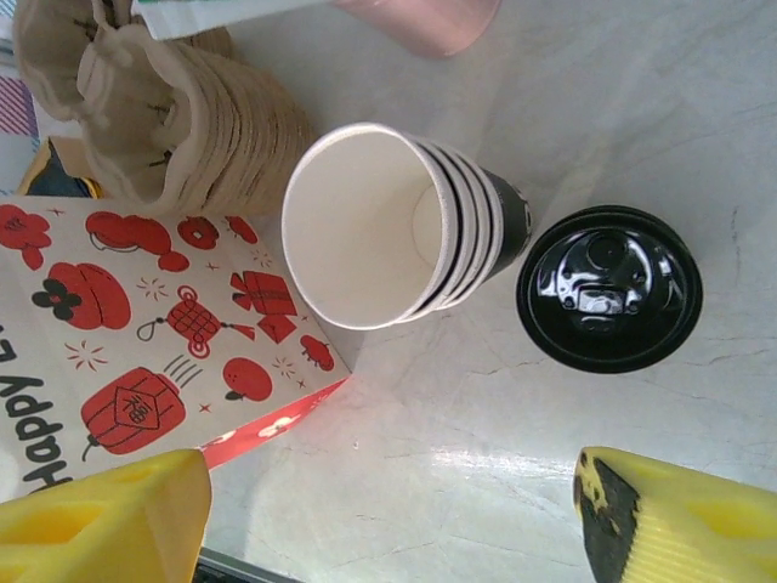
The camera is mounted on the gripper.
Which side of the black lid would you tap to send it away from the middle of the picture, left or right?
left
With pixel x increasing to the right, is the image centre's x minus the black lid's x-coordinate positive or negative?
negative
